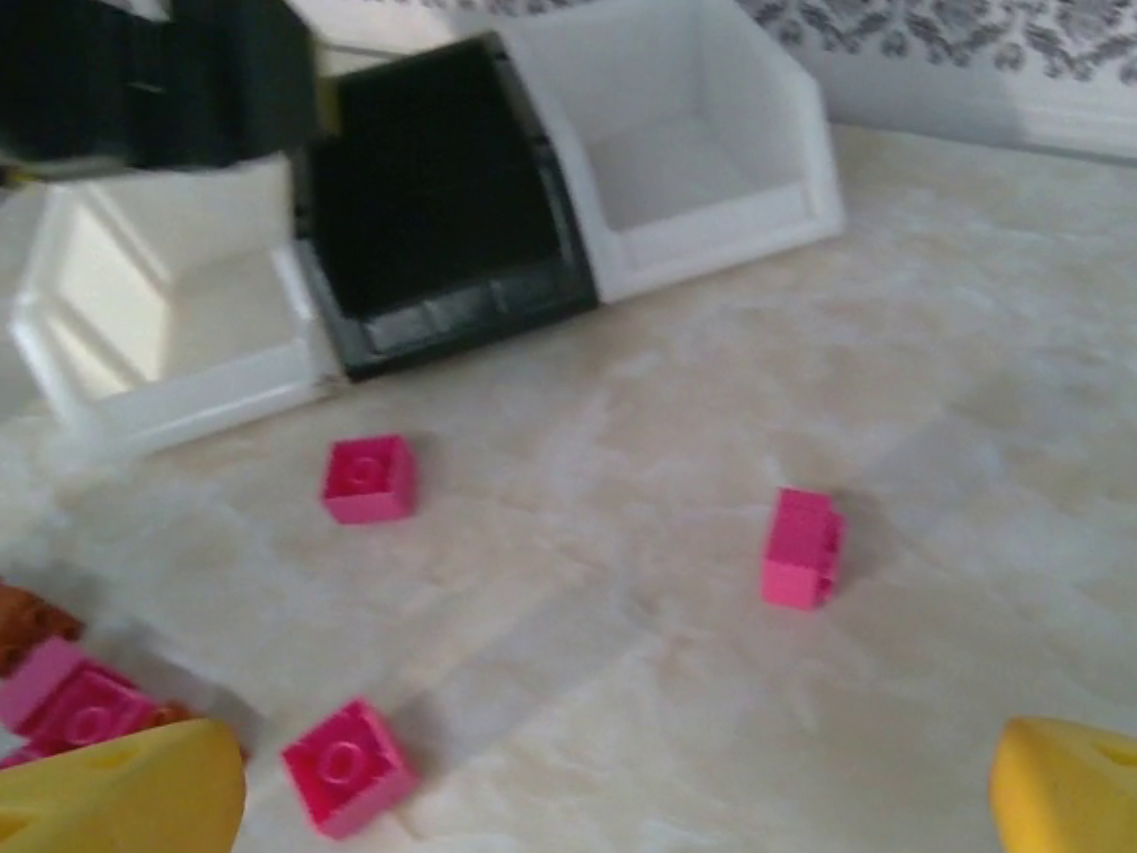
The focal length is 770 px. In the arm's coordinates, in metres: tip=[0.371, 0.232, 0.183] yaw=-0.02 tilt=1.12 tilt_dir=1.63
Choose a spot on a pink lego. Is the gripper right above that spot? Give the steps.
Pink lego: pixel (351, 774)
Spot straight below the gripper: below the picture
Offset right in the picture ~ -0.109 m
Offset up in the picture ~ 0.046 m
Picture right, in the arm's axes = (cos(yaw), sin(yaw)) = (cos(-0.02), sin(-0.02)) = (1.000, -0.020)
Picture up, in the arm's axes = (-sin(yaw), cos(yaw)) = (0.020, 1.000)
Move = offset right * picture right + offset up * picture up = -0.109 * (1.000, -0.020) + 0.046 * (0.020, 1.000) = (-0.108, 0.048) m
Target = tip + move = (0.371, 0.232) + (-0.108, 0.048) = (0.263, 0.280) m
Distance to move = sqrt((-0.108)**2 + 0.048**2) = 0.118 m
Lined up (within 0.02 m)? 0.118 >= 0.02, so no
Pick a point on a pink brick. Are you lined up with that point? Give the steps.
Pink brick: pixel (805, 534)
Spot straight below the gripper: below the picture
Offset right in the picture ~ 0.045 m
Offset up in the picture ~ 0.114 m
Picture right, in the arm's axes = (cos(yaw), sin(yaw)) = (cos(-0.02), sin(-0.02)) = (1.000, -0.020)
Picture up, in the arm's axes = (-sin(yaw), cos(yaw)) = (0.020, 1.000)
Move = offset right * picture right + offset up * picture up = 0.045 * (1.000, -0.020) + 0.114 * (0.020, 1.000) = (0.047, 0.113) m
Target = tip + move = (0.371, 0.232) + (0.047, 0.113) = (0.418, 0.345) m
Distance to move = sqrt(0.047**2 + 0.113**2) = 0.122 m
Lined up (within 0.02 m)? 0.122 >= 0.02, so no
